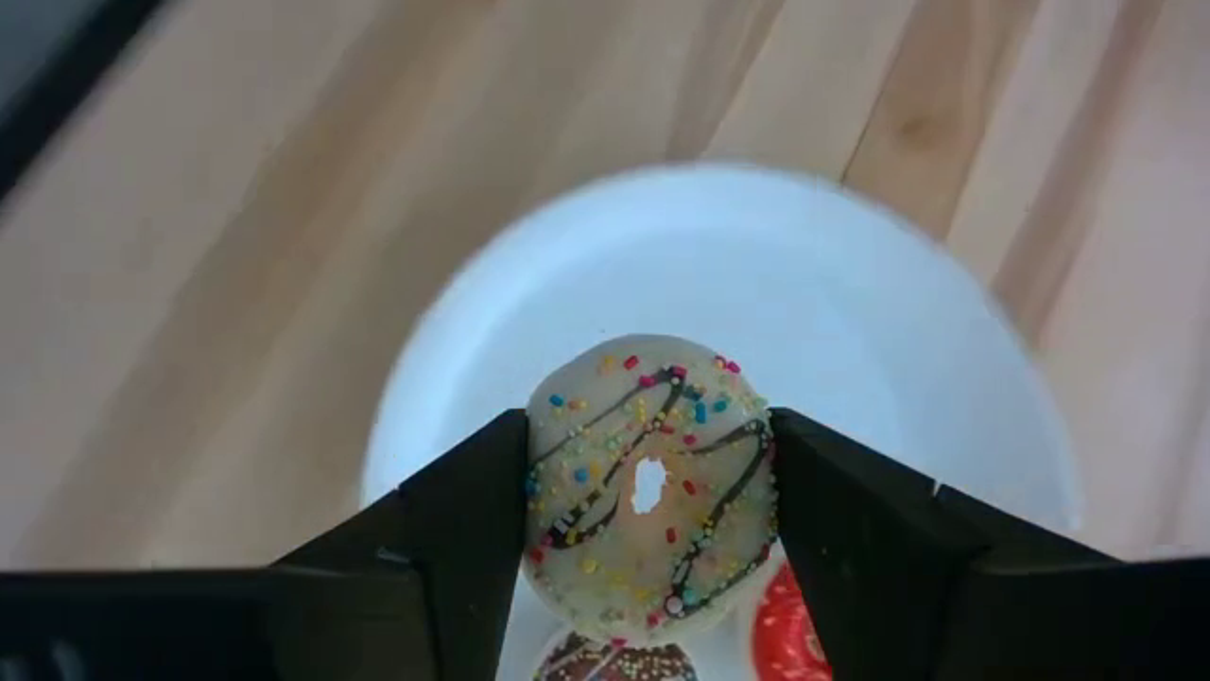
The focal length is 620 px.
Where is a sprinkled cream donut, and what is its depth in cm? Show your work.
Location: (649, 483)
Opposite edges: (647, 646), (654, 338)
Size in the image = sqrt((654 - 647)^2 + (646 - 338)^2) = 308 px
Actual size: about 4.8 cm
Distance = focal length * actual size / size in the image = 620 * 4.8 / 308 = 9.7 cm
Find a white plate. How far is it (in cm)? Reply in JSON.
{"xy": [728, 256], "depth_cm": 20.1}
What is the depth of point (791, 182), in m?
0.192
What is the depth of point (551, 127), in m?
0.213
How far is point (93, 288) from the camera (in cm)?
19.2
